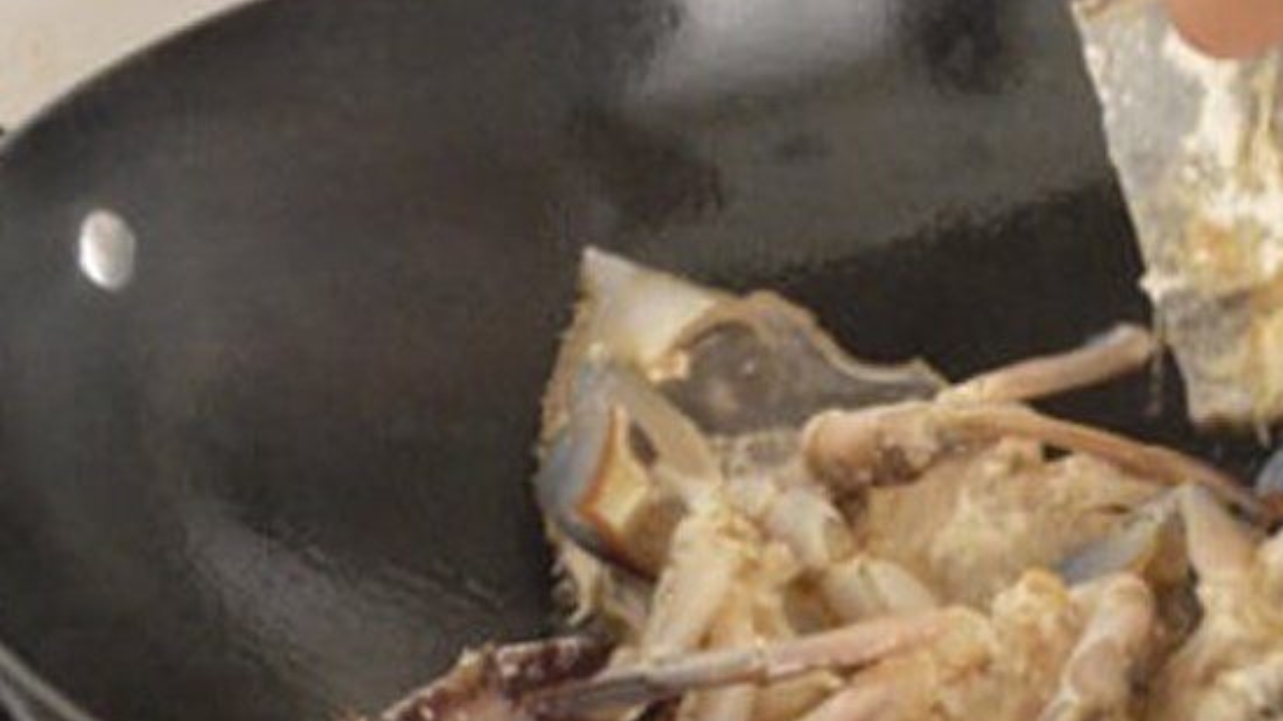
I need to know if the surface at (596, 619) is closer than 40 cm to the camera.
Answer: No
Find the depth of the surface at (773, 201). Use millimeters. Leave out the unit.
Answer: 773
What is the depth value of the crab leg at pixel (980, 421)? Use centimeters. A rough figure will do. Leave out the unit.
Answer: 74
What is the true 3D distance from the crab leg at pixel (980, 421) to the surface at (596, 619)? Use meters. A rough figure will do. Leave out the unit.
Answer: 0.07
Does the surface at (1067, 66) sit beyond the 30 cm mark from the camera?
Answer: Yes
